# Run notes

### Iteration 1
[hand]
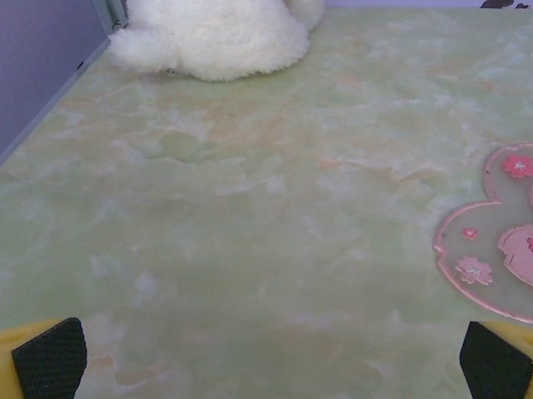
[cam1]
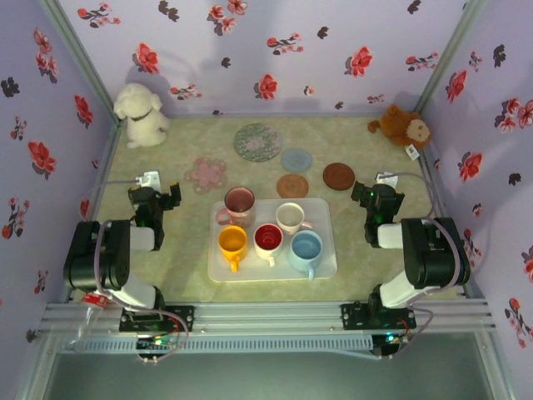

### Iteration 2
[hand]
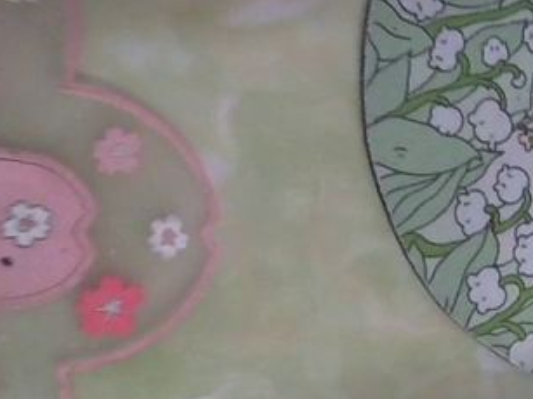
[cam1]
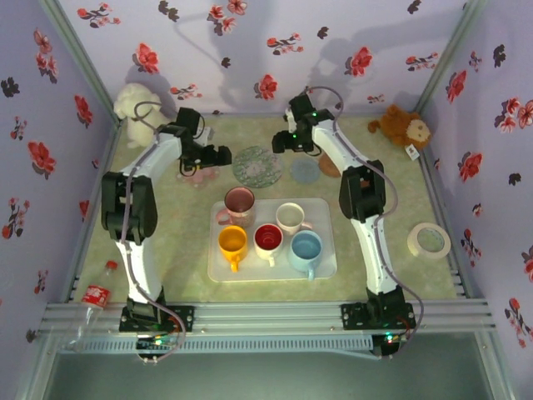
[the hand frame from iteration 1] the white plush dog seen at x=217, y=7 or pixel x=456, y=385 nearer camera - pixel x=456, y=385
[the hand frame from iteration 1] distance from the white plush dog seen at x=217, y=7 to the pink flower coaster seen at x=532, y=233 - 22.1 centimeters
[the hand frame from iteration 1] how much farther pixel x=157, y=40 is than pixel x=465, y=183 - 4.5 centimeters
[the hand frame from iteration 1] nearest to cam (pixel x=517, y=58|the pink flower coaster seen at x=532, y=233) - the pink flower coaster seen at x=532, y=233
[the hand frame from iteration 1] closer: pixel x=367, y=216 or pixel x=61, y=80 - pixel x=367, y=216
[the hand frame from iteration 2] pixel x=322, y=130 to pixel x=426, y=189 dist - 3.3 centimeters
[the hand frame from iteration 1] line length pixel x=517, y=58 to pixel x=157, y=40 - 26.4 centimeters
